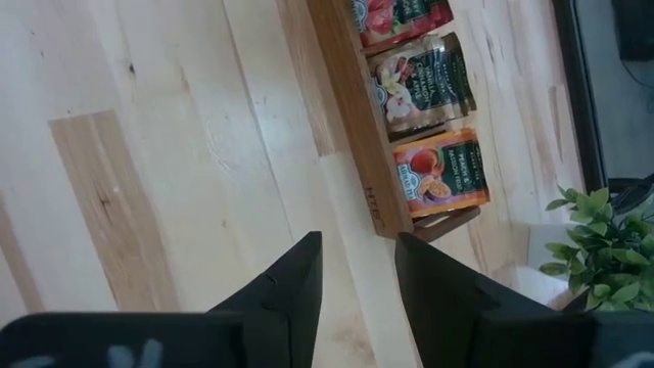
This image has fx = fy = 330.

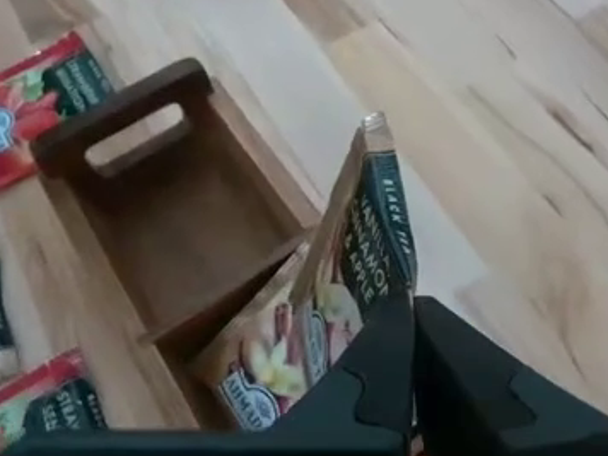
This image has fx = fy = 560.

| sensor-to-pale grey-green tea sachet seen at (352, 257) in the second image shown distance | 13 centimeters |
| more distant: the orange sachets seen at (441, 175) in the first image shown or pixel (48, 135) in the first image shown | the orange sachets seen at (441, 175) in the first image shown |
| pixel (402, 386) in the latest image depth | 7 centimeters |
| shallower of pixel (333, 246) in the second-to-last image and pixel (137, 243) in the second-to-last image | pixel (137, 243) in the second-to-last image |
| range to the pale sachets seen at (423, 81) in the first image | 26 centimeters |
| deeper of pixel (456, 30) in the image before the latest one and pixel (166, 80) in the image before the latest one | pixel (456, 30) in the image before the latest one |
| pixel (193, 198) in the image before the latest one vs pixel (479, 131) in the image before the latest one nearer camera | pixel (193, 198) in the image before the latest one |
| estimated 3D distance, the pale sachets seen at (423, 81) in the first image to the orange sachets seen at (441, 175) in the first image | 8 centimeters |
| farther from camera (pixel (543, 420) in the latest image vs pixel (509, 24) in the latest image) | pixel (509, 24) in the latest image |
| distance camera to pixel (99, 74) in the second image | 29 centimeters |
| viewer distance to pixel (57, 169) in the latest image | 21 centimeters |
